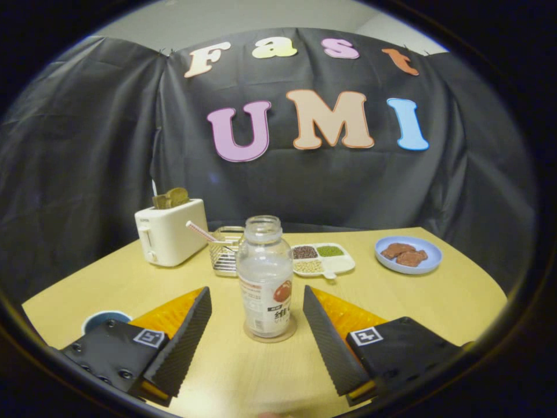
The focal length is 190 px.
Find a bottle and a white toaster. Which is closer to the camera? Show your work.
Bottle: at (266, 277), depth ≈ 16.8 cm
White toaster: at (170, 231), depth ≈ 40.9 cm
Compare the depths: 16.8 < 40.9
Closer: bottle
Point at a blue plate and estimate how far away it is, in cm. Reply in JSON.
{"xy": [419, 269], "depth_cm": 26.6}
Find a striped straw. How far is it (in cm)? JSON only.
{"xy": [201, 231], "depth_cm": 34.0}
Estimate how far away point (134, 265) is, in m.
0.43
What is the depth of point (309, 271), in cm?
34.8
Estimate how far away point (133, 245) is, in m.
0.58
